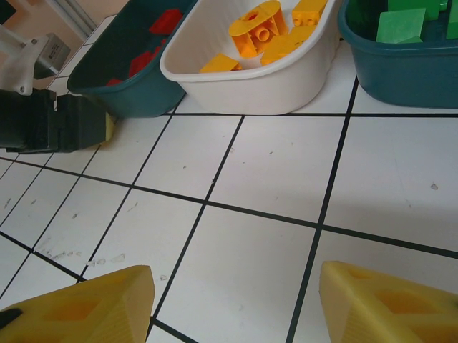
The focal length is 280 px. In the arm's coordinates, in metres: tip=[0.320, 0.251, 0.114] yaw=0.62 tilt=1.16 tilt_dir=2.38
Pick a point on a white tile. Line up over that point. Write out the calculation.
White tile: at (236, 285)
Spot straight below the gripper: (304, 328)
Error right in the picture ≈ -0.042 m
Error up in the picture ≈ 0.030 m
Picture right, in the arm's axes = (cos(yaw), sin(yaw)) = (cos(0.62), sin(0.62)) = (0.814, 0.581)
Picture up, in the arm's axes = (-sin(yaw), cos(yaw)) = (-0.581, 0.814)
Move = error right × picture right + error up × picture up = -0.042 × (0.814, 0.581) + 0.030 × (-0.581, 0.814) = (-0.052, 0.000) m
New position = tip + move = (0.320, 0.251) + (-0.052, 0.000) = (0.268, 0.251) m
Distance to move = √((-0.052)² + 0.000²) = 0.052 m
Lined up already (within 0.02 m)? 0.052 ≥ 0.02, so no
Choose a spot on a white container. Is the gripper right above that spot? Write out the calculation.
White container: at (280, 87)
Spot straight below the gripper: (304, 328)
Error right in the picture ≈ 0.020 m, after correcting for the viewing angle (in raw pixels, the point is left of the landing spot)
Error up in the picture ≈ 0.162 m
Picture right, in the arm's axes = (cos(yaw), sin(yaw)) = (cos(0.62), sin(0.62)) = (0.814, 0.581)
Picture up, in the arm's axes = (-sin(yaw), cos(yaw)) = (-0.581, 0.814)
Move = error right × picture right + error up × picture up = 0.020 × (0.814, 0.581) + 0.162 × (-0.581, 0.814) = (-0.078, 0.143) m
New position = tip + move = (0.320, 0.251) + (-0.078, 0.143) = (0.242, 0.394) m
Distance to move = √((-0.078)² + 0.143²) = 0.163 m
Lined up (within 0.02 m)? 0.163 ≥ 0.02, so no
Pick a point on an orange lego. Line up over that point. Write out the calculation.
Orange lego: at (252, 32)
Spot straight below the gripper: (304, 328)
Error right in the picture ≈ 0.001 m
Error up in the picture ≈ 0.283 m
Picture right, in the arm's axes = (cos(yaw), sin(yaw)) = (cos(0.62), sin(0.62)) = (0.814, 0.581)
Picture up, in the arm's axes = (-sin(yaw), cos(yaw)) = (-0.581, 0.814)
Move = error right × picture right + error up × picture up = 0.001 × (0.814, 0.581) + 0.283 × (-0.581, 0.814) = (-0.164, 0.231) m
New position = tip + move = (0.320, 0.251) + (-0.164, 0.231) = (0.156, 0.482) m
Distance to move = √((-0.164)² + 0.231²) = 0.283 m
Lined up already (within 0.02 m)? 0.283 ≥ 0.02, so no
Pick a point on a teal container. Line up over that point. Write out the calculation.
Teal container: at (147, 94)
Spot straight below the gripper: (304, 328)
Error right in the picture ≈ -0.121 m
Error up in the picture ≈ 0.228 m
Picture right, in the arm's axes = (cos(yaw), sin(yaw)) = (cos(0.62), sin(0.62)) = (0.814, 0.581)
Picture up, in the arm's axes = (-sin(yaw), cos(yaw)) = (-0.581, 0.814)
Move = error right × picture right + error up × picture up = -0.121 × (0.814, 0.581) + 0.228 × (-0.581, 0.814) = (-0.231, 0.115) m
New position = tip + move = (0.320, 0.251) + (-0.231, 0.115) = (0.089, 0.366) m
Distance to move = √((-0.231)² + 0.115²) = 0.258 m
Lined up already (within 0.02 m)? 0.258 ≥ 0.02, so no
